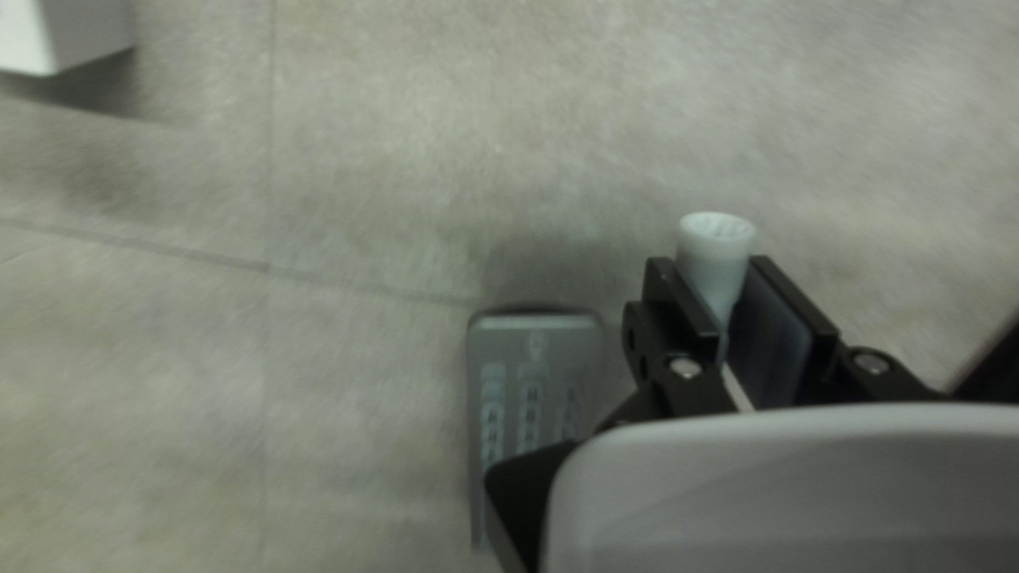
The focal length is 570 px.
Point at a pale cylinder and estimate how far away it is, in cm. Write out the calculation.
Position in the image: (715, 238)
Edge pixels: (675, 261), (743, 278)
Apparent size = sqrt((743 - 675)^2 + (278 - 261)^2) = 70 px
Real size ≈ 1.8 cm
Distance from the camera = focal length * real size / apparent size = 570 * 1.8 / 70 = 14.7 cm
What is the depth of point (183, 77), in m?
0.164
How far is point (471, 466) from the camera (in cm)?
23.4
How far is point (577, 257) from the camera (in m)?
0.203
